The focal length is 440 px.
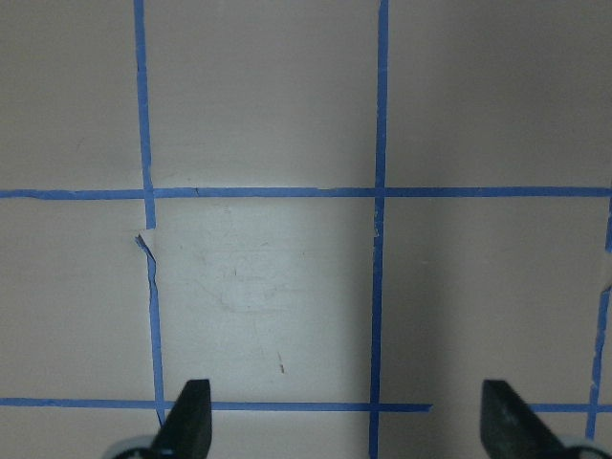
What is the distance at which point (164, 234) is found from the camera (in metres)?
0.467

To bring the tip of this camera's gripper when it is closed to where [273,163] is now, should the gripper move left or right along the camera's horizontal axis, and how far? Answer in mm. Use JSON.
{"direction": "left", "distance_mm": 49}

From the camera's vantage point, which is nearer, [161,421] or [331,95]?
[331,95]

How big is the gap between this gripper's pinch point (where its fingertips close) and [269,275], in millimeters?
316

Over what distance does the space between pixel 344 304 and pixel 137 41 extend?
13.40 inches

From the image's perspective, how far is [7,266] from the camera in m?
0.476

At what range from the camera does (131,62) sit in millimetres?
440

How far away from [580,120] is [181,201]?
16.27 inches

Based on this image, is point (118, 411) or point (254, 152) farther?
point (118, 411)

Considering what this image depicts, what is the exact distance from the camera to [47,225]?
0.468 metres

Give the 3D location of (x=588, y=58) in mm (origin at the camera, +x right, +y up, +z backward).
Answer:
(273, 167, -432)

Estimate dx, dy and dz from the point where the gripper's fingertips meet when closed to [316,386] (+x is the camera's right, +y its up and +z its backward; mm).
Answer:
(-5, -117, -329)

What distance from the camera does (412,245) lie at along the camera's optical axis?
0.463 meters

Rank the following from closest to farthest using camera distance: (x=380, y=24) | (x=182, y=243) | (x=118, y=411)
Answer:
1. (x=380, y=24)
2. (x=182, y=243)
3. (x=118, y=411)

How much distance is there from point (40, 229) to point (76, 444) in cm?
25.1

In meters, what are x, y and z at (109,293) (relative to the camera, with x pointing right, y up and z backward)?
(-0.217, -0.070, -0.478)

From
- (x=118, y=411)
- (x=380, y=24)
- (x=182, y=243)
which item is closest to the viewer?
(x=380, y=24)

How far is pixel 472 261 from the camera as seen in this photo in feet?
1.524

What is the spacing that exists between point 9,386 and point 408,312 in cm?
45.6

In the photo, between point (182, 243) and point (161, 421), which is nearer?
point (182, 243)

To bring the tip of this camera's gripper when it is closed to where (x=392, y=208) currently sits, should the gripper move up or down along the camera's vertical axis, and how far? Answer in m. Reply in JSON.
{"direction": "up", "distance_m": 0.079}

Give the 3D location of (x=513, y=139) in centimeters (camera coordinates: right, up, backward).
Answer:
(20.5, 9.0, -44.5)

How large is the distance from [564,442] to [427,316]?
216 mm

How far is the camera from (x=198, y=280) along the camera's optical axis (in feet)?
1.553

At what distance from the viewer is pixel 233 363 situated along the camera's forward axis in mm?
487

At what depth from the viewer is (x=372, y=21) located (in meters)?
0.429

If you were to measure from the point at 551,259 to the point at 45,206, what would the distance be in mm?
534
